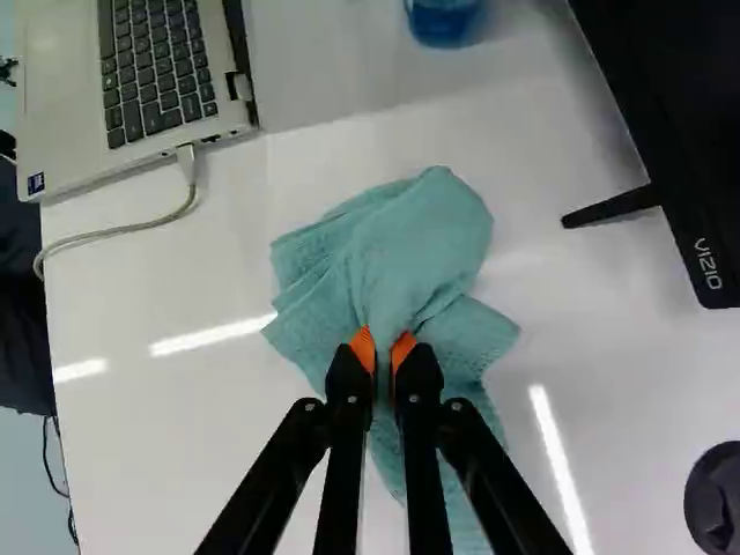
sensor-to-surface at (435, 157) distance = 23.7 centimeters
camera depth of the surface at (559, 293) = 21.8 centimeters
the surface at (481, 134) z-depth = 24.0 centimeters
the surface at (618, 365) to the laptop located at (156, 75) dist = 45.9 centimeters
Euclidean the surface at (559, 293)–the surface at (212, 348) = 27.7 centimeters
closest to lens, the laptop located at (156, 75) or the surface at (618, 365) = the surface at (618, 365)
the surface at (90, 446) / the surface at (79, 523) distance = 5.9 centimeters
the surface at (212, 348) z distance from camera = 21.7 centimeters
